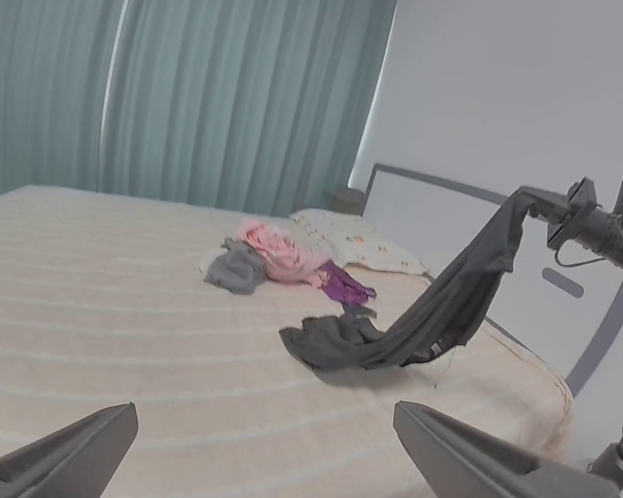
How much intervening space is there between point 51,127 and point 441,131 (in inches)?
86.14

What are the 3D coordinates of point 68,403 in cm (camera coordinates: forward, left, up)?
(26.1, 31.8, -20.5)

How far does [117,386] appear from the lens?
12.71 inches

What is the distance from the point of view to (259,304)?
26.49 inches

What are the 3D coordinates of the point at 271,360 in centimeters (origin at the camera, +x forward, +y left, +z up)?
(49.6, 7.0, -20.5)

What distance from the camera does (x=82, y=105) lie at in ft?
4.13

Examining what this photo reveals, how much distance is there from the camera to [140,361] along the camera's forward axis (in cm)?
38.3

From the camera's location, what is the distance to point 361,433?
1.284ft

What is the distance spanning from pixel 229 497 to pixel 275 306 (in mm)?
461

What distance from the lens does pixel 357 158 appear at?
2.04m

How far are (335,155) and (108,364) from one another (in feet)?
6.36

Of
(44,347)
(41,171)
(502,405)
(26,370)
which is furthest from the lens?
(41,171)

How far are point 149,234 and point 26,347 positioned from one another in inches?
24.63

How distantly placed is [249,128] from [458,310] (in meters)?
1.66

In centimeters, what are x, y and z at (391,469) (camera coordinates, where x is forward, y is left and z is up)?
(34.5, -12.8, -31.6)

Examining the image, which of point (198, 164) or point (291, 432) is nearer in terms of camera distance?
point (291, 432)

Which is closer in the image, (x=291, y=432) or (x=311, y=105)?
(x=291, y=432)

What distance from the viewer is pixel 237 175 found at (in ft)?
5.86

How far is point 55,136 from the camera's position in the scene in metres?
1.25

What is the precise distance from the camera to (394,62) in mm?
1709

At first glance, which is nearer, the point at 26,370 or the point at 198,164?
the point at 26,370

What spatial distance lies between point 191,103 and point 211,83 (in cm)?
17.0

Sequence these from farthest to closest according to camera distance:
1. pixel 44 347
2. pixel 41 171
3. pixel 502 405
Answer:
pixel 41 171
pixel 502 405
pixel 44 347
